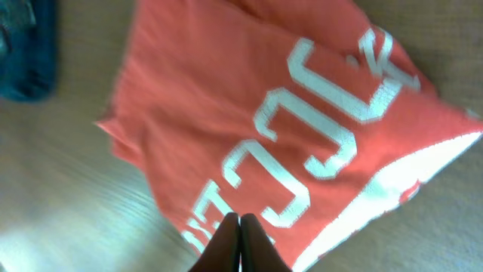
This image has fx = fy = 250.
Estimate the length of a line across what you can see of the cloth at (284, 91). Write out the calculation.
Physical span ≈ 18.3 cm
Edge pixels: (159, 207), (365, 17)
Span in the image = √((365 − 159)² + (207 − 17)²) = 280 px
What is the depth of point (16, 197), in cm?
48.9
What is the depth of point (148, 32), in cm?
17.3
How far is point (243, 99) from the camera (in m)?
0.14
